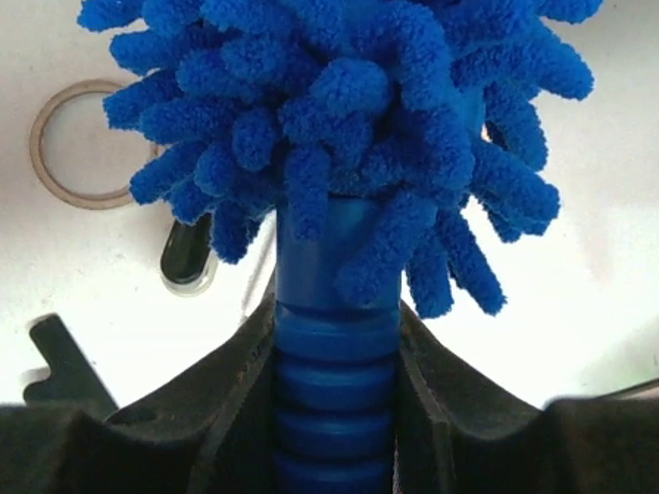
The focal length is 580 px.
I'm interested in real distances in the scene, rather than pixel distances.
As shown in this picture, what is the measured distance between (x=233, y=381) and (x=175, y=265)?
279 mm

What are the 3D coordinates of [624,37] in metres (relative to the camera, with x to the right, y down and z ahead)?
(0.249, -0.177, 0.477)

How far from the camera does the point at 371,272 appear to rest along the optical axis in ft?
0.314

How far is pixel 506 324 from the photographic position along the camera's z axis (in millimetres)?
445

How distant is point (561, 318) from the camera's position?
0.452 meters

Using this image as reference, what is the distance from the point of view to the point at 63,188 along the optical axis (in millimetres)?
404

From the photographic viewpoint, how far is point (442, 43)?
0.085m

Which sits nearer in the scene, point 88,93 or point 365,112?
point 365,112

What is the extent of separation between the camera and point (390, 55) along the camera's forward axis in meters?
0.088

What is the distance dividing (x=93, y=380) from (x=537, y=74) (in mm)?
381

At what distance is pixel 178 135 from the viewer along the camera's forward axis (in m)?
0.099

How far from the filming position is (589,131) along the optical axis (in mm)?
466

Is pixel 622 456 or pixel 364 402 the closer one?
pixel 622 456

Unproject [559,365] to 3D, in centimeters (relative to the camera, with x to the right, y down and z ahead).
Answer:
(18.0, 9.3, 44.9)

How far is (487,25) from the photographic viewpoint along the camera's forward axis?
0.086 metres

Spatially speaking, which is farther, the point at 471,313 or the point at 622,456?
the point at 471,313

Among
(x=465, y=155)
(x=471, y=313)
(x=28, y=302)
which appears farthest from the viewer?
(x=471, y=313)

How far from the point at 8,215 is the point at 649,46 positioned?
0.523 metres

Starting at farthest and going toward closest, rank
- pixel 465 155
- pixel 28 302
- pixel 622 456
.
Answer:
1. pixel 28 302
2. pixel 465 155
3. pixel 622 456

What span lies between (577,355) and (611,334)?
0.034 meters

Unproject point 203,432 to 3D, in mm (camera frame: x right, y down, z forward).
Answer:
(-14, 21, 65)

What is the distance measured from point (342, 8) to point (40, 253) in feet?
1.234

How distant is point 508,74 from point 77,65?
39.8 centimetres
